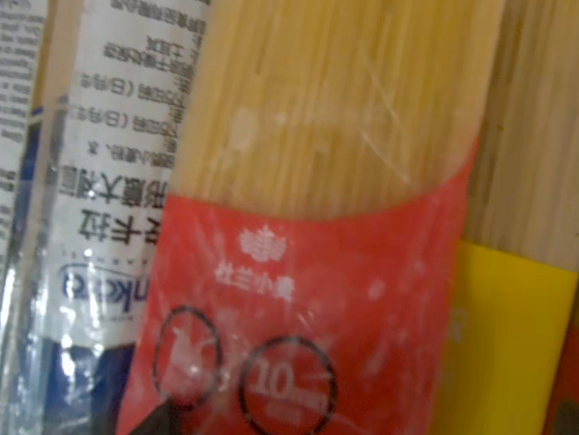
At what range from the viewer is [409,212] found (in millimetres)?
89

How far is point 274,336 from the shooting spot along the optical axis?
93 millimetres

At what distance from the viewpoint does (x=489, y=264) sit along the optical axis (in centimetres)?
10.4

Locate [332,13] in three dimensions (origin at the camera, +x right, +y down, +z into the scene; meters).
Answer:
(0.010, -0.045, 0.094)

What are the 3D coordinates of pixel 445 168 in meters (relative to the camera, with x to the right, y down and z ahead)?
(0.036, -0.010, 0.090)

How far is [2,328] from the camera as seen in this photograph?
5.00 inches

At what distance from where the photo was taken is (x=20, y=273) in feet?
0.406

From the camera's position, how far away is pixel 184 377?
10.1cm

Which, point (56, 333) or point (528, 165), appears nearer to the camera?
point (528, 165)

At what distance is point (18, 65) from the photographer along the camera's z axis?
0.121 meters

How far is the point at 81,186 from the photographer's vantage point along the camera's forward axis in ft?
0.386

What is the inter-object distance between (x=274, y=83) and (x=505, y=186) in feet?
0.214

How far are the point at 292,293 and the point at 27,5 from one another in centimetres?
9.9

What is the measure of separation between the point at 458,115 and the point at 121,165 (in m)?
0.086

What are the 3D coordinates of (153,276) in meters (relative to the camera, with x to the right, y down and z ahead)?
(-0.032, 0.013, 0.113)

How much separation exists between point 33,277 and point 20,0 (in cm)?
6.7

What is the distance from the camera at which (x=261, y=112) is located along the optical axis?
0.097m

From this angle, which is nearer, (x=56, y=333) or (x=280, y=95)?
(x=280, y=95)

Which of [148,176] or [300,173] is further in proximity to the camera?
[148,176]

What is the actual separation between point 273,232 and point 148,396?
0.049 m

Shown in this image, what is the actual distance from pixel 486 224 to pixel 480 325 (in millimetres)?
25
